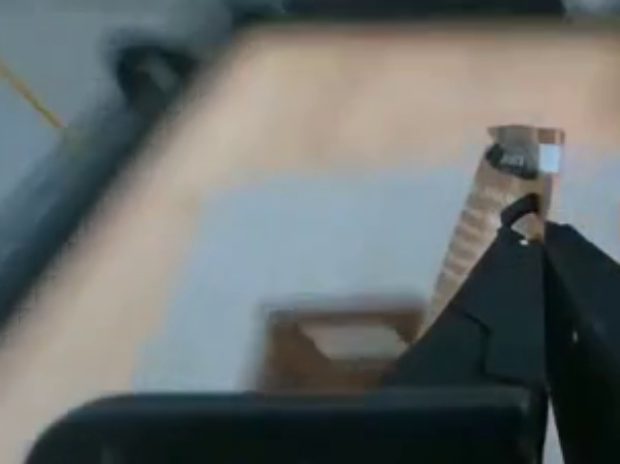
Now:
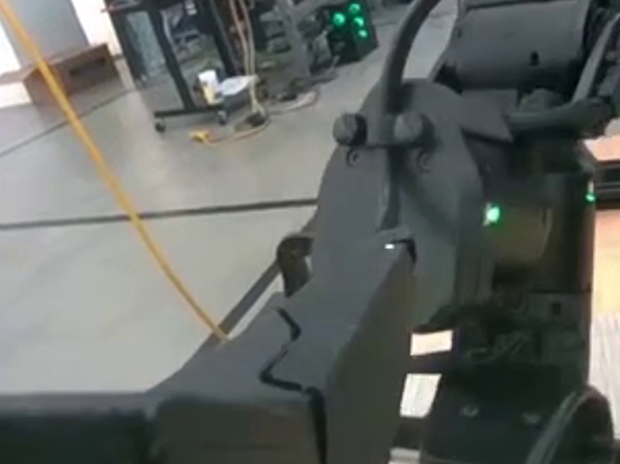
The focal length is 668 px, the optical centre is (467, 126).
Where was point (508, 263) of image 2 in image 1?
moved
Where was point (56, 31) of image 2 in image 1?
out of view
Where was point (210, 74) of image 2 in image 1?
out of view
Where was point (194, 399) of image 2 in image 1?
on the gripper
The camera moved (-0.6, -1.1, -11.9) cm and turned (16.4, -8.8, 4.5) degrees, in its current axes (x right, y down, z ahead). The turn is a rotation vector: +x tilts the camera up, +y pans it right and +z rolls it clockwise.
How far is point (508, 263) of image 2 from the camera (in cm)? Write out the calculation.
Match in image 1: it moved, so can't triangulate
Depth by eye ~ 22.4 cm
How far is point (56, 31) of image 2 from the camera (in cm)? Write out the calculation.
Match in image 1: out of view, so can't triangulate
Depth by eye ~ 524.4 cm
